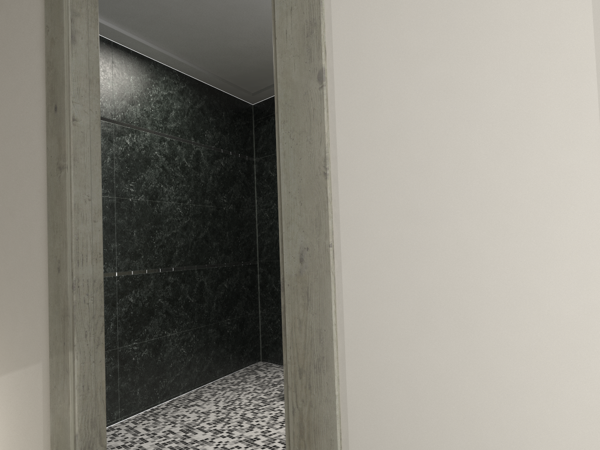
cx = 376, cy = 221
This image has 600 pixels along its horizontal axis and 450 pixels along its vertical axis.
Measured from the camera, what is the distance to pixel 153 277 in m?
4.08

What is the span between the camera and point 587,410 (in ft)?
4.34

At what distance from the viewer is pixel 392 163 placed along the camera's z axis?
1.51m

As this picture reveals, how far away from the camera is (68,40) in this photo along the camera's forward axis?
2.23 m

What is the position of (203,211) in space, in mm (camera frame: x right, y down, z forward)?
(-1603, -86, 4723)

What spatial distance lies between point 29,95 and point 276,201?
119 inches

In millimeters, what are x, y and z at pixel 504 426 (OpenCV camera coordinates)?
(346, 555, 1385)

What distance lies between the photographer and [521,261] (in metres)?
1.38

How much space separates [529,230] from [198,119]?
4.06 meters

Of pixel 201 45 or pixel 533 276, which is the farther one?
pixel 201 45

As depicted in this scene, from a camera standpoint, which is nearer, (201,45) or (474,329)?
(474,329)

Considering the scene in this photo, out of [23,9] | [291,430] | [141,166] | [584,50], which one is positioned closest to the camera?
[584,50]

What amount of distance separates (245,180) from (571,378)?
15.1 feet

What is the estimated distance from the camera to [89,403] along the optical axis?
220 centimetres

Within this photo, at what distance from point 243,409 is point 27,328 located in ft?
6.16

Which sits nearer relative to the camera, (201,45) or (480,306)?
(480,306)

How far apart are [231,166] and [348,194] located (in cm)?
393

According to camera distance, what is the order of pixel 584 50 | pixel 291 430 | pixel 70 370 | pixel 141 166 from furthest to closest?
pixel 141 166
pixel 70 370
pixel 291 430
pixel 584 50

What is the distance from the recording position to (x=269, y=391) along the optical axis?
170 inches

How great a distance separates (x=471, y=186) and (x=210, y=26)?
302 cm

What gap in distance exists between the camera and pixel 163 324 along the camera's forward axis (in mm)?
4156

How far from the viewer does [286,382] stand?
1.63m

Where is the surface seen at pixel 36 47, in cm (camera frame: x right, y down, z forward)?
(-156, -80, 236)
